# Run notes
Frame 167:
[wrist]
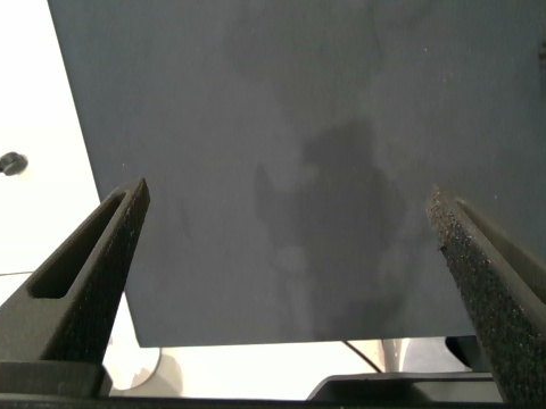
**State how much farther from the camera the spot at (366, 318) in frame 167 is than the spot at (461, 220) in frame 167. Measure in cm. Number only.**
25.1

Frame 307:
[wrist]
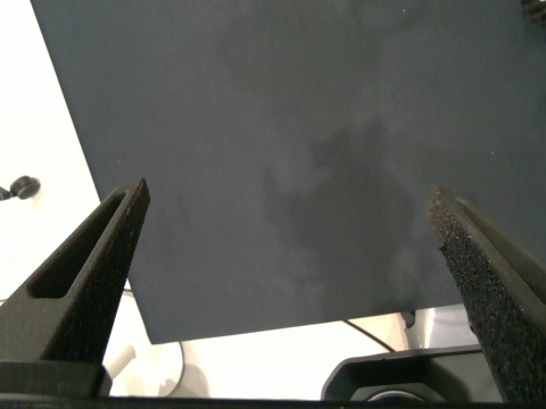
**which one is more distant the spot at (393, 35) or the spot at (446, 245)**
spot at (393, 35)

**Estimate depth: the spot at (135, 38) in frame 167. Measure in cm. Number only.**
33.2

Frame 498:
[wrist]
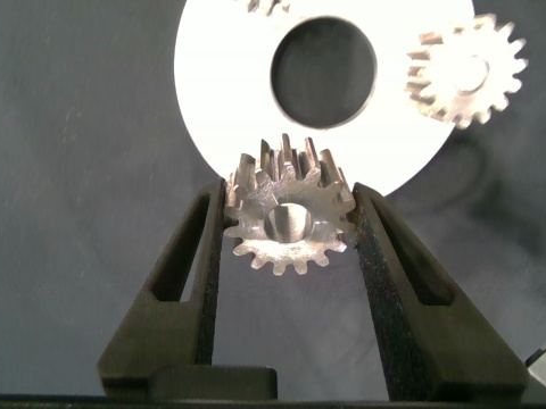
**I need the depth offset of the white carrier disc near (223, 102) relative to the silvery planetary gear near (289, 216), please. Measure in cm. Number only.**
5.9

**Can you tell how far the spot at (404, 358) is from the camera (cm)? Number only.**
7.7

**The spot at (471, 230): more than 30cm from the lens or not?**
no

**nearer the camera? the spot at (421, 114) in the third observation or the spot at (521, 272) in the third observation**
spot at (421, 114) in the third observation

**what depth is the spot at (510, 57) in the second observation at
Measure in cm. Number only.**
28.8

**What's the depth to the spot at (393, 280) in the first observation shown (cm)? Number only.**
34.5

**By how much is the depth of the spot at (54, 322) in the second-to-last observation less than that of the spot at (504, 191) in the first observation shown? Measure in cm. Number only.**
24.4

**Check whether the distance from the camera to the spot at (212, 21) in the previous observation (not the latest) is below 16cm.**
no

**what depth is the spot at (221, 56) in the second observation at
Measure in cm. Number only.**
32.7

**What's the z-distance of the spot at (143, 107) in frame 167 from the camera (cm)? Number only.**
34.5

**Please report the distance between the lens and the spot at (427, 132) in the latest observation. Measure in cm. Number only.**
18.9

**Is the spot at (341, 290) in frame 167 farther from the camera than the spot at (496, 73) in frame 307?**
yes

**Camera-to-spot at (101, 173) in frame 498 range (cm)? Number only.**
19.2

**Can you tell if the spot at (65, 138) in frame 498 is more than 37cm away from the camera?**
no

